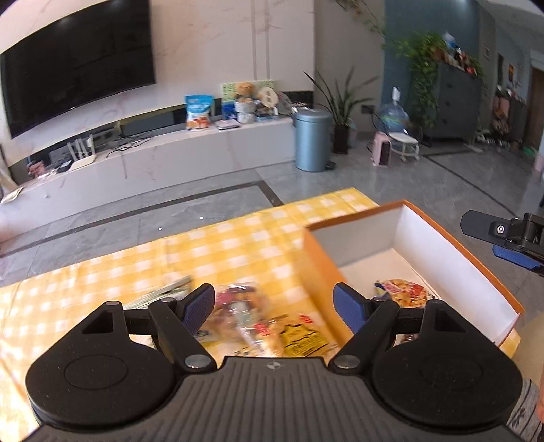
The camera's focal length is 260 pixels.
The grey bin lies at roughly 144.3 cm from the camera.
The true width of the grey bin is 22.1 cm.
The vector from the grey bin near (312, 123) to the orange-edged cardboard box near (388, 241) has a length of 119.6 cm.
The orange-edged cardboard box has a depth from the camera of 44.0 cm.
